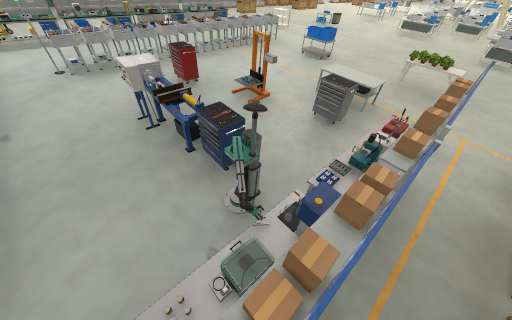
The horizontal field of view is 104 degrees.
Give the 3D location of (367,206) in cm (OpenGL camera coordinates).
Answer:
(59.5, -24.8, -106.7)

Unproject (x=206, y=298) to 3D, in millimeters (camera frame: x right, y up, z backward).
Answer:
(-373, -1045, -1507)

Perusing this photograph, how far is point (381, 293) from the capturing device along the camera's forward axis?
2.357 m

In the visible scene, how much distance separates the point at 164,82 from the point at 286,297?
15.703 ft

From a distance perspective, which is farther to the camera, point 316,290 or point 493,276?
point 493,276

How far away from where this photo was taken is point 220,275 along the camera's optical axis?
1580 millimetres

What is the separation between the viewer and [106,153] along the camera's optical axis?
146.31 inches

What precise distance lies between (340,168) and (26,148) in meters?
5.440

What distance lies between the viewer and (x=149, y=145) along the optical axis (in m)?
3.952

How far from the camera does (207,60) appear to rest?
7.608 metres

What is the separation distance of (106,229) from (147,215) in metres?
0.507

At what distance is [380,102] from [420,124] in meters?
4.719

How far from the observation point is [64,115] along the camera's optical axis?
4484 mm

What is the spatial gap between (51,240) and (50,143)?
226.4cm

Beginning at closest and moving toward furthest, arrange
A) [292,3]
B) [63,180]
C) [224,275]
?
[224,275], [63,180], [292,3]

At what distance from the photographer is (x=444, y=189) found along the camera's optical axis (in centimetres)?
362.0

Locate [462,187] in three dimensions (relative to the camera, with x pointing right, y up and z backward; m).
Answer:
(3.809, -0.507, -3.685)

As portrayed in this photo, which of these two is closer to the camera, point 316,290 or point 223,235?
point 316,290

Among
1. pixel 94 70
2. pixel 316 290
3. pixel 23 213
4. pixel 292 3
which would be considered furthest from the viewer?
pixel 292 3

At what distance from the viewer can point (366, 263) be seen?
2.594 m

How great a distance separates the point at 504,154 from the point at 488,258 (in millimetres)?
3331

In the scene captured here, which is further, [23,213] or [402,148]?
[23,213]

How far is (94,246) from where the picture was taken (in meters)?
2.526
